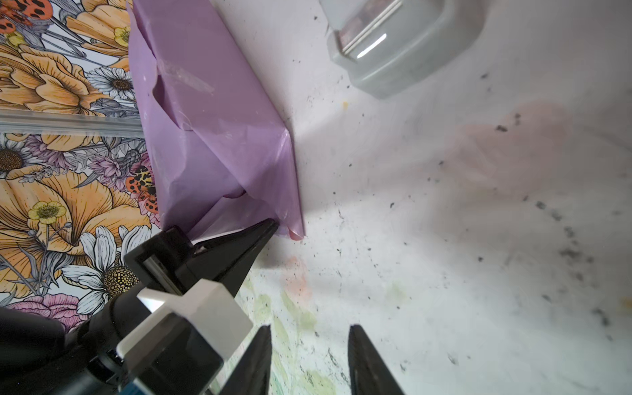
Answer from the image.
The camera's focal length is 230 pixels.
Between pixel 409,109 and pixel 45,288, the nearer to the camera turns out to be pixel 409,109.
The picture puts pixel 363,181 at a depth of 14cm.
The camera sees pixel 232,139 at a depth of 16cm.
The z-distance from the camera to pixel 428,33 is 9cm.
The z-distance from the camera to pixel 370,367 is 7cm.
Pixel 69,94 appears at a camera distance of 56cm.
